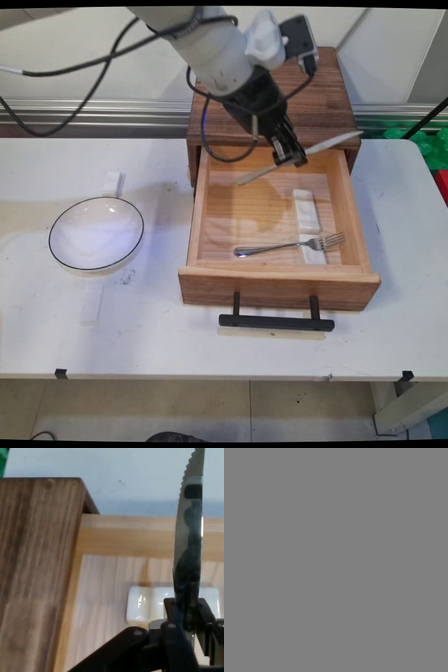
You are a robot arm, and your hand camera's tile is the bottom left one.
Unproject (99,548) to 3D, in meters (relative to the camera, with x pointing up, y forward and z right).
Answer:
(0.014, 0.377, -0.015)

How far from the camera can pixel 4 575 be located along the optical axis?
298mm

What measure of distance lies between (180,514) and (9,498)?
22.4 cm

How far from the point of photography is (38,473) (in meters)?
0.505

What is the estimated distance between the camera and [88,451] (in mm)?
501

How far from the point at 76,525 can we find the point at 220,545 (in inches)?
5.99

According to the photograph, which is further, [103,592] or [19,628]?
[103,592]

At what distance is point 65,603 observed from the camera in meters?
0.287

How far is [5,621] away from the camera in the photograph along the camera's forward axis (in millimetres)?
282

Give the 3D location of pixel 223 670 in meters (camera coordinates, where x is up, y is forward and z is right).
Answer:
(-0.037, 0.103, 0.038)

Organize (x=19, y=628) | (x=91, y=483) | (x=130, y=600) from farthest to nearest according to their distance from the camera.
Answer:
(x=91, y=483)
(x=130, y=600)
(x=19, y=628)

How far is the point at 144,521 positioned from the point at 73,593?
0.141 metres

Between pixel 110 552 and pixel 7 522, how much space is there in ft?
0.419

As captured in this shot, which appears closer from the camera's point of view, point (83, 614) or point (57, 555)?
point (57, 555)

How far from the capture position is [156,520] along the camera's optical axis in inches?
12.17

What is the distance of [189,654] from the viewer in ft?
0.348

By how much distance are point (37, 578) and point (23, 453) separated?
12.46 inches

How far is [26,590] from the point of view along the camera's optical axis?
11.33 inches

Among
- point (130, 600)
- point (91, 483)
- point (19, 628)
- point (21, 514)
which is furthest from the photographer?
point (91, 483)

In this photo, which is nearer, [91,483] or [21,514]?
[21,514]

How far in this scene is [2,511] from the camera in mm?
323

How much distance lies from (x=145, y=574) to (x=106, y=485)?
0.167m

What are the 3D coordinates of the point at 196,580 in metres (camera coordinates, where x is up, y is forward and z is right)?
(-0.011, 0.163, 0.045)
